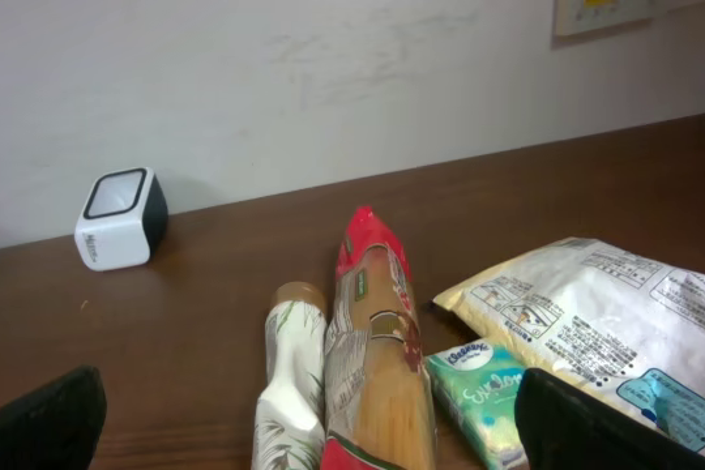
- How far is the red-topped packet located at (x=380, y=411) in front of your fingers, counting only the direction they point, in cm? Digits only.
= 8.6
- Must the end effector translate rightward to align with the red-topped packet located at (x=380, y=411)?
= Yep.
